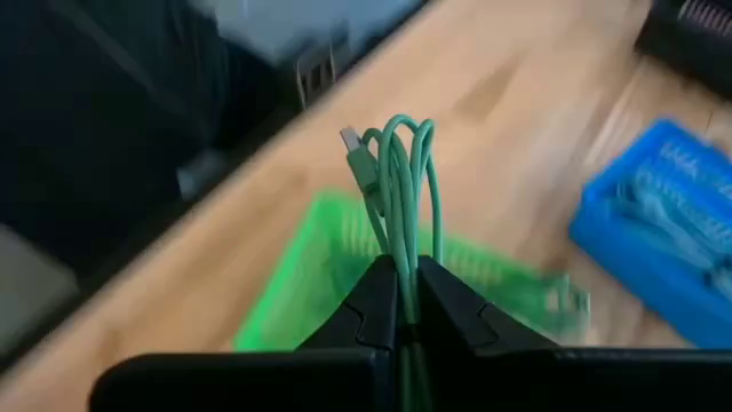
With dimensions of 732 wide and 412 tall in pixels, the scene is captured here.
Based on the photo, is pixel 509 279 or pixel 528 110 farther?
pixel 528 110

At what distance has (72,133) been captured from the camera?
17.75 inches

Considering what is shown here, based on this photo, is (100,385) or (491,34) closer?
(100,385)

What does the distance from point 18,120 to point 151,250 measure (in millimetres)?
283

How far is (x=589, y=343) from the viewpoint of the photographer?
262 mm

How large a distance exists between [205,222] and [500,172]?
0.256 meters

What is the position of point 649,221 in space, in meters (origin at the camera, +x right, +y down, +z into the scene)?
(0.217, 0.011, 0.289)

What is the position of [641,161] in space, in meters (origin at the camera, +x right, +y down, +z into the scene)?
(0.225, -0.038, 0.308)

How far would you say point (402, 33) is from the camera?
417 millimetres

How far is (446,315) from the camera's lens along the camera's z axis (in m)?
0.069

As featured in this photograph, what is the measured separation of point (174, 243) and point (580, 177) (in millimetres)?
349

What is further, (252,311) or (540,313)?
(252,311)

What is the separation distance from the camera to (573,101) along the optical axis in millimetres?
375

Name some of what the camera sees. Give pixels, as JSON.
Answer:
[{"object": "green USB cable", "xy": [398, 182]}]

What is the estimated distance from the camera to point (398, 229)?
10.0cm

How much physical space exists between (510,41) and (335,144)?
0.793 ft

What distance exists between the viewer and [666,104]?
1.231 feet

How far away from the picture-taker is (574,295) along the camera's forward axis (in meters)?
0.196
